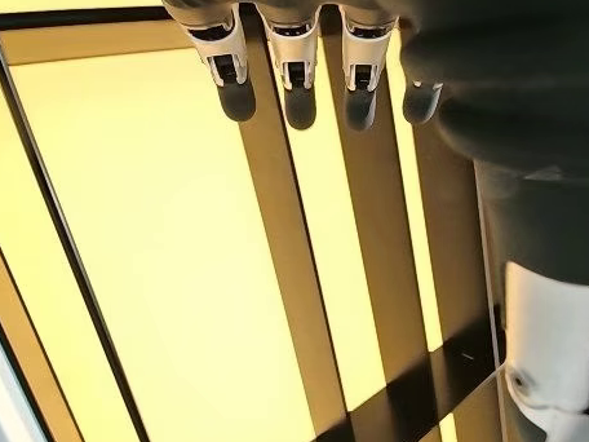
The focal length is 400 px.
Estimate how far the surface at (523, 193) lies from the surface at (531, 277) in the physical scene.
Roughly 1.6 cm.
Need depth of the surface at (531, 277) from the camera.
Roughly 6.8 cm.
Work out how far the surface at (505, 155) is from the camera's viewpoint.
Roughly 5.9 cm.
distance from camera to the surface at (505, 221)?
Roughly 6.7 cm.
What's the distance to the surface at (501, 176) from the camera position?
Roughly 6.3 cm.
the camera and the surface at (523, 193) more than 3 cm apart?
Yep.
